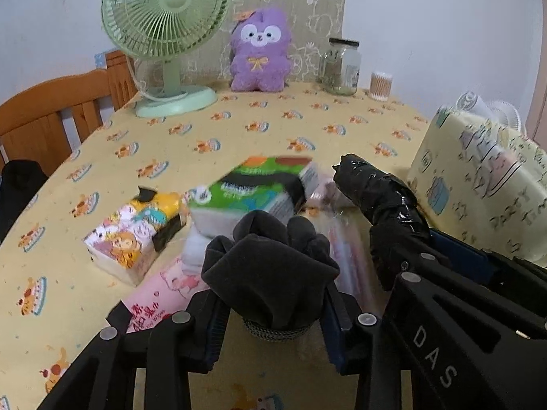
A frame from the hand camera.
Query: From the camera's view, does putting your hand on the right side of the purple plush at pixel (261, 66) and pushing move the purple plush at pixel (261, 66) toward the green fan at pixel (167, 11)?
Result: yes
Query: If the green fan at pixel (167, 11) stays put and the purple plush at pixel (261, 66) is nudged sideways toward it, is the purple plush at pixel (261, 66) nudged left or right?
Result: left
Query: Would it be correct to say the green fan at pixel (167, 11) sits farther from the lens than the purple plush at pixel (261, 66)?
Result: no
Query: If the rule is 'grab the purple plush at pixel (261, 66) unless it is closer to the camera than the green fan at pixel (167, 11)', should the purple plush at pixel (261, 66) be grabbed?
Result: yes
